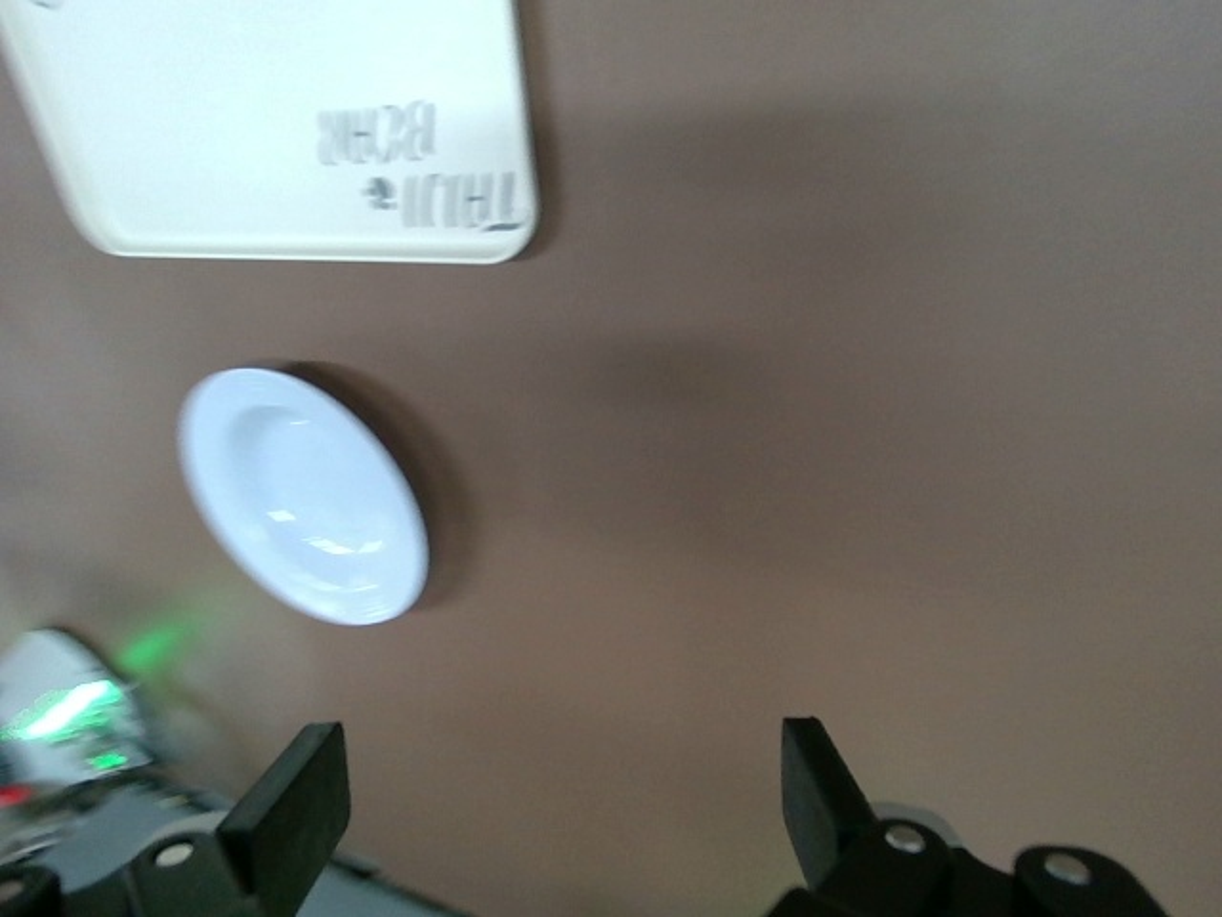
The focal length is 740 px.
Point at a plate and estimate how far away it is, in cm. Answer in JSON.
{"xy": [298, 491], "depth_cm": 58.6}
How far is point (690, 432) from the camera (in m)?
0.429
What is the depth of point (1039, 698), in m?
0.418
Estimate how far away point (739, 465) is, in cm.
42.6
